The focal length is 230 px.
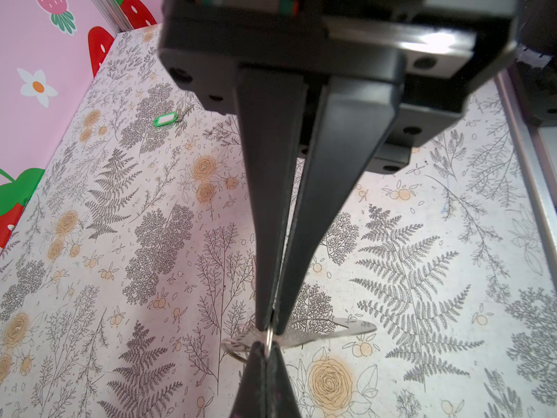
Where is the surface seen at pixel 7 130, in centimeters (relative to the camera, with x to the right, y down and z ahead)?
(-48.5, -13.2, 39.8)

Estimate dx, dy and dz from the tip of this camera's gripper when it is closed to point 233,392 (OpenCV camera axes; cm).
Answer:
(-3.9, 11.3, 12.8)

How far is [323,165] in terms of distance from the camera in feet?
0.228

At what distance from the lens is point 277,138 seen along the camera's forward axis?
0.228ft

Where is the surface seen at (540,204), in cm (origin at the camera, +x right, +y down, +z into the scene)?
(25.1, -0.3, 23.9)

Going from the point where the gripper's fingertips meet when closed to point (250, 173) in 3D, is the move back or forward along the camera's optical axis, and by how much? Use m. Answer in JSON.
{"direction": "back", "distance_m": 0.019}

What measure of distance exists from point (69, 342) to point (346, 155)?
1.272 ft

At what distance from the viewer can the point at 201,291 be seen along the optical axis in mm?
267

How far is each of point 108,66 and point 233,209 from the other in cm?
49.2

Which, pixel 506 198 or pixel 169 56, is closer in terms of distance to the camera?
pixel 169 56

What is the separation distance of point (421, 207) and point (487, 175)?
2.92 inches

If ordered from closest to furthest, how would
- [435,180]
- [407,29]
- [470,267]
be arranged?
1. [407,29]
2. [470,267]
3. [435,180]

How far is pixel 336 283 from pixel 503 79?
308mm

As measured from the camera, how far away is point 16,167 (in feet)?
1.338

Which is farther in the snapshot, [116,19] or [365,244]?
[116,19]

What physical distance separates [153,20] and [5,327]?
686 millimetres

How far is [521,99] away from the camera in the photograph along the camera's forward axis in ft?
0.936

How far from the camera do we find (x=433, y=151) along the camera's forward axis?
28.2cm

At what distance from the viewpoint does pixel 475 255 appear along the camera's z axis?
23.0 centimetres

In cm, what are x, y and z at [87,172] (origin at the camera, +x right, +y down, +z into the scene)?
(-33.3, -5.9, 39.2)

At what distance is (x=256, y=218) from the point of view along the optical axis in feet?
0.248

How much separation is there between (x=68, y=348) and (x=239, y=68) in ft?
1.239

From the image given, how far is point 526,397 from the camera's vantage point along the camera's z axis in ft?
0.604

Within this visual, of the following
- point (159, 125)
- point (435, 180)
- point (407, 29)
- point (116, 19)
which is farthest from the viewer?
point (116, 19)

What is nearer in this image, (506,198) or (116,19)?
(506,198)

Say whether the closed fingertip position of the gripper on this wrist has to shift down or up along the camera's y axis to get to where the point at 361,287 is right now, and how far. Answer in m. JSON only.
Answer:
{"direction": "down", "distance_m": 0.020}

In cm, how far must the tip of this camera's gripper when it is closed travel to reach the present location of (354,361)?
16.1
